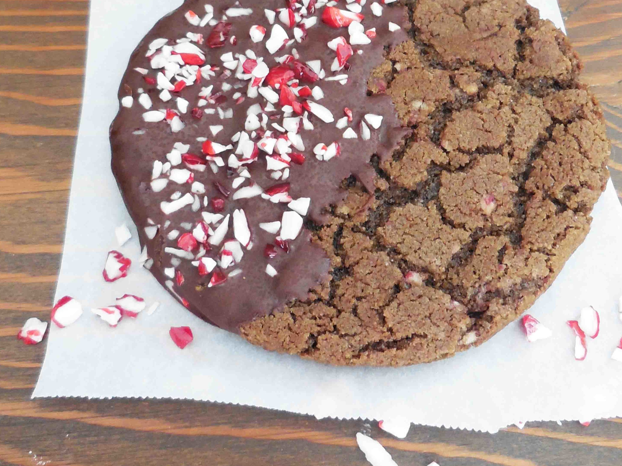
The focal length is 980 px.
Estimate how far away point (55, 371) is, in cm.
21.8
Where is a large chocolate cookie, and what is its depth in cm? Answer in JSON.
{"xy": [357, 157], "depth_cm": 22.4}
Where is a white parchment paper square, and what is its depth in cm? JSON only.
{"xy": [297, 380], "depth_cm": 21.7}
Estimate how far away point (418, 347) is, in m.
0.211
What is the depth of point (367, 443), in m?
0.213
